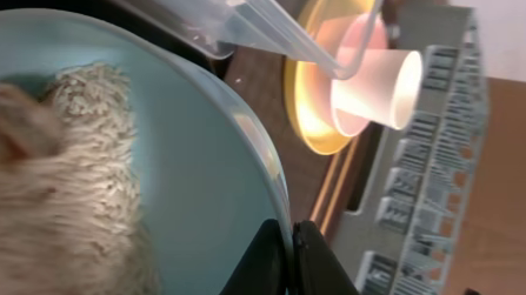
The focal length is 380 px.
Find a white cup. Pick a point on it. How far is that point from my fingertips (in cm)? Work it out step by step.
Where the fingertips would meet: at (280, 239), depth ≈ 9.5 cm
White cup: at (377, 95), depth ≈ 33.8 cm
Ahead = object depth − fingertip depth = 33.8 − 9.5 = 24.3 cm
Right of the fingertips ≈ 8.3 cm
Down from the fingertips ≈ -4.1 cm
Distance = √(ahead² + right² + down²) = √(24.3² + 8.3² + (-4.1)²) = 26.0 cm
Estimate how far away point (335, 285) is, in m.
0.061
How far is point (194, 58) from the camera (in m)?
0.250
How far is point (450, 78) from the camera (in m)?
0.497
